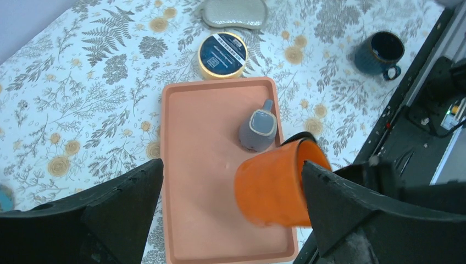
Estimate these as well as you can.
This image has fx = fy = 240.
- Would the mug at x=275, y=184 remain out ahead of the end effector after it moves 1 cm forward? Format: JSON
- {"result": true}
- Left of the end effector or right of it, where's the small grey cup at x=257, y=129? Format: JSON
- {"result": "right"}
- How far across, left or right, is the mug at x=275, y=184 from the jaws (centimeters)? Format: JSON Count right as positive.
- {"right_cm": 4.2}
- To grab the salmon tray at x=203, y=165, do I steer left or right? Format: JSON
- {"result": "left"}
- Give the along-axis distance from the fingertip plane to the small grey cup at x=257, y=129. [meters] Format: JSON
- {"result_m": 0.167}
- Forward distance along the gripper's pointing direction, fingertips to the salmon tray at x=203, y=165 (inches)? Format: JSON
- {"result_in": 6.4}
